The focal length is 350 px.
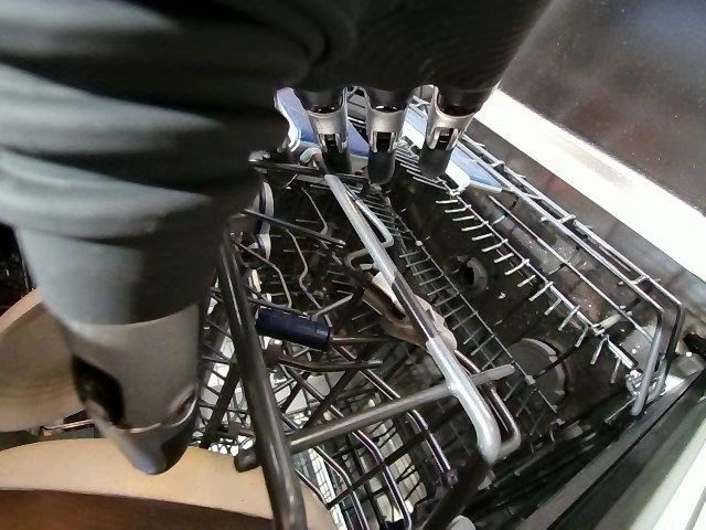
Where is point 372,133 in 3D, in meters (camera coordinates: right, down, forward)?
(0.017, -0.070, 0.165)

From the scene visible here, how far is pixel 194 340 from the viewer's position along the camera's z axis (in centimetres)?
7.8

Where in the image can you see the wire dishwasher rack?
(463, 299)

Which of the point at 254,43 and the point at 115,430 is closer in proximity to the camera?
the point at 254,43

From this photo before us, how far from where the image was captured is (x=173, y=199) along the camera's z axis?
5.0 cm

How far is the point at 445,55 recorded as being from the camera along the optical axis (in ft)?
0.24

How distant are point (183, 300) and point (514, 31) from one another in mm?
81

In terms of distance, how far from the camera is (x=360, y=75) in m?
0.08

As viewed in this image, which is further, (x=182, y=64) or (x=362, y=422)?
(x=362, y=422)

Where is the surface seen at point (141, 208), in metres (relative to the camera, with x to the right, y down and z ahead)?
(-0.027, -0.010, 0.049)

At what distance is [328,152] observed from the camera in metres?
0.18

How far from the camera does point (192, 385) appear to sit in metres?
0.09

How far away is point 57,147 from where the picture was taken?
1.88 inches

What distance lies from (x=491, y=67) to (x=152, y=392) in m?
0.10

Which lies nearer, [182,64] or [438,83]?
[182,64]

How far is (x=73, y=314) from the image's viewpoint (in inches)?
2.43
